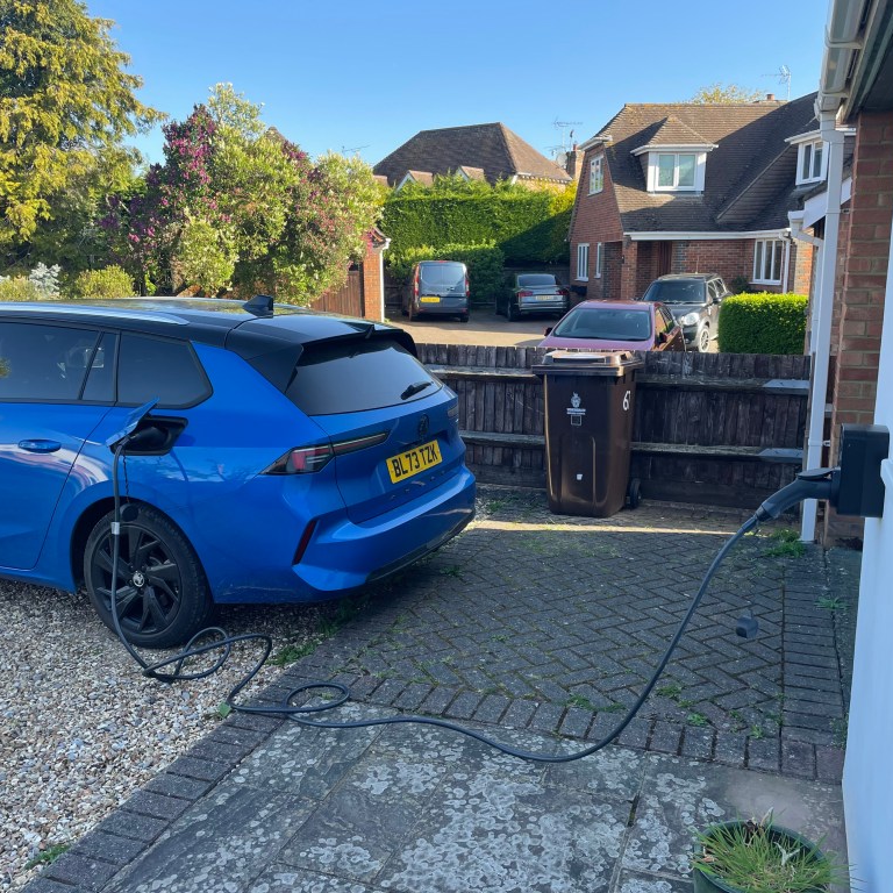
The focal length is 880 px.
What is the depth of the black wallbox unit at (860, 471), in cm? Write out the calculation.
Opposite edges: (864, 425), (856, 517)
True size ≈ 27.1 cm
Apparent size = √((864 − 856)² + (517 − 425)²) = 92 px
Depth = focal length × true size ÷ apparent size = 880 × 27.1 ÷ 92 = 259.2 cm
